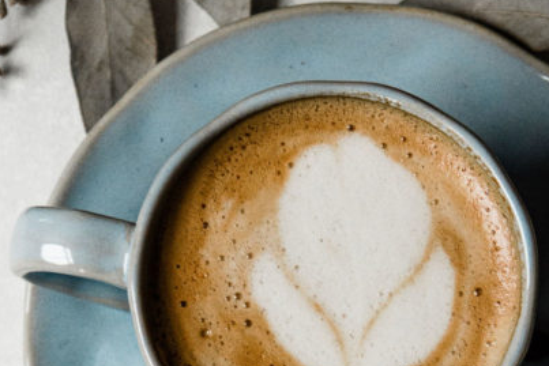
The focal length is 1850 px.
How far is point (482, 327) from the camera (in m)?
0.40
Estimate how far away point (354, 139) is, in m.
0.40
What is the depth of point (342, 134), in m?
0.40
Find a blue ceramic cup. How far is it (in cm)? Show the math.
Location: (128, 278)
Opposite edges: (15, 236), (530, 324)
Apparent size = √((530 − 15)² + (324 − 236)²) = 522 px
Physical size ≈ 11.1 cm
Distance from the camera = focal length × physical size / apparent size = 1850 × 11.1 / 522 = 39.3 cm
